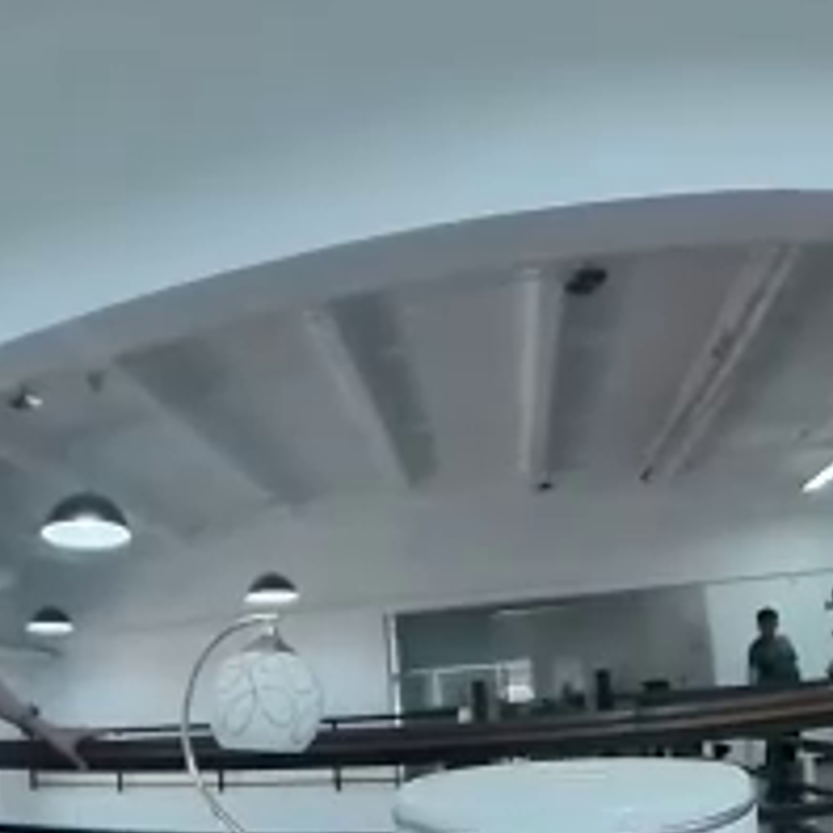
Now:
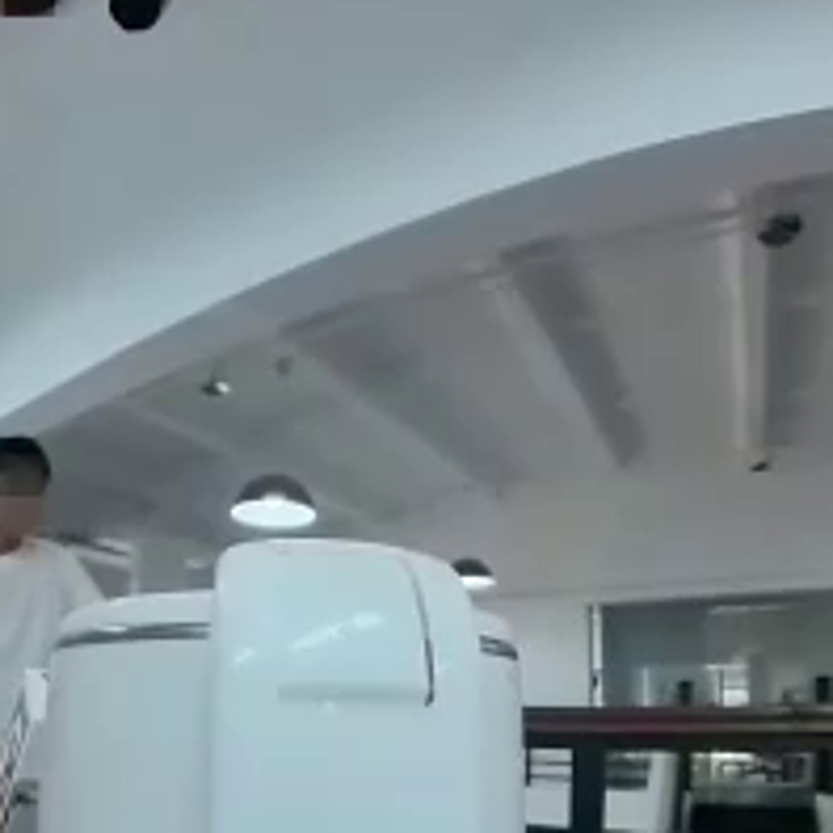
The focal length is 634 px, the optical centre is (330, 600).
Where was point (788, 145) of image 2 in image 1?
[625, 223]
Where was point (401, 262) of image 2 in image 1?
[257, 297]
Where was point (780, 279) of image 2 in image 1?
[573, 320]
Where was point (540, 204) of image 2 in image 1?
[398, 255]
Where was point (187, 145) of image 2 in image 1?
[27, 150]
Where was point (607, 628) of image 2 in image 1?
[401, 634]
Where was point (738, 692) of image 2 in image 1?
[523, 687]
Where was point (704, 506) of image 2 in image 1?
[491, 522]
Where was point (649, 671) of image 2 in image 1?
[440, 671]
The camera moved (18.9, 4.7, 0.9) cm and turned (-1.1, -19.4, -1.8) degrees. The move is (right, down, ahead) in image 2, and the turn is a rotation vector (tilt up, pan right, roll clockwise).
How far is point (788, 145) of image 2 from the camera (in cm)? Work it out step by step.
Match in image 1: (625, 223)
Lens distortion: too large to triangulate
Depth ≈ 101.9 cm
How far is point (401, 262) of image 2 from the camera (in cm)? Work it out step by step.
Match in image 1: (257, 297)
Lens distortion: too large to triangulate
Depth ≈ 159.1 cm
